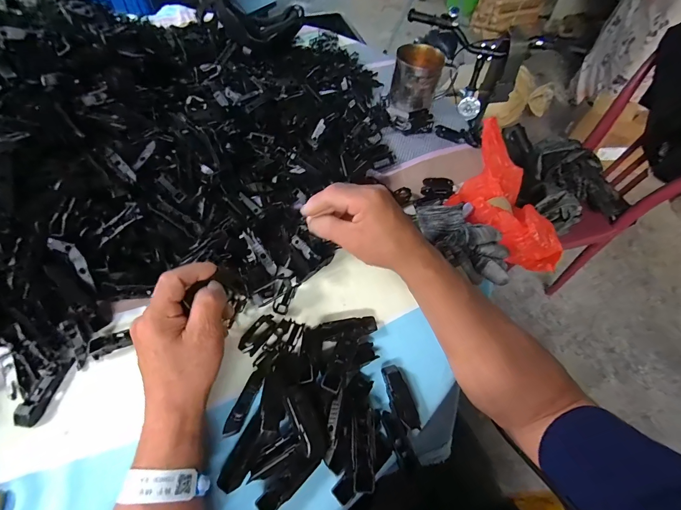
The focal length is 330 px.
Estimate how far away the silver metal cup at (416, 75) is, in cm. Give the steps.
Edge pixels: (418, 43), (404, 116)
Physical size: about 14.3 cm
Apparent size = sqrt((418 - 404)^2 + (116 - 43)^2) = 74 px
Depth = focal length * physical size / apparent size = 330 * 14.3 / 74 = 63.8 cm
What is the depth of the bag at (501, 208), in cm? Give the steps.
Edge pixels: (483, 121), (558, 262)
Physical size: about 23.8 cm
Apparent size = sqrt((558 - 483)^2 + (262 - 121)^2) = 160 px
Depth = focal length * physical size / apparent size = 330 * 23.8 / 160 = 49.1 cm
